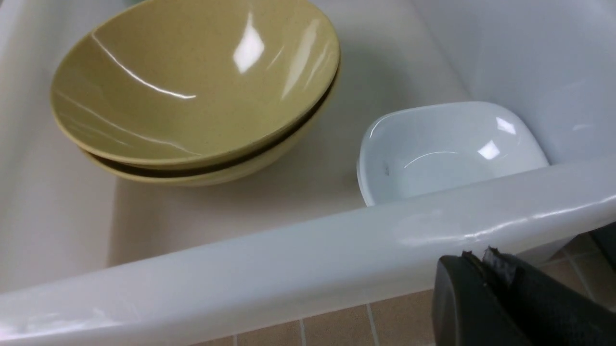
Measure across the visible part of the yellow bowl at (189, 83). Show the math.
Real size ≈ 21.2 cm
Opposite edges: (52, 84), (329, 84)
Size in the image = 329 − 52 = 277 px
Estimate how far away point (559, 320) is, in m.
0.079
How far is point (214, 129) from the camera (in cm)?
40.0
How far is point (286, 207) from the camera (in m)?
0.366
